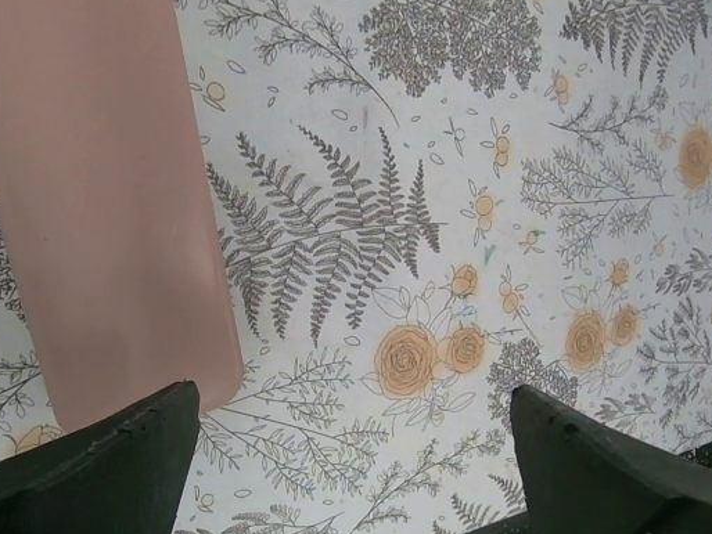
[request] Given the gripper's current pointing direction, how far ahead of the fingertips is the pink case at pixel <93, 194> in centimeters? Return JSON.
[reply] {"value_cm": 6.6}
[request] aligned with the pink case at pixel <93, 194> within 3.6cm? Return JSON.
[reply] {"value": false}
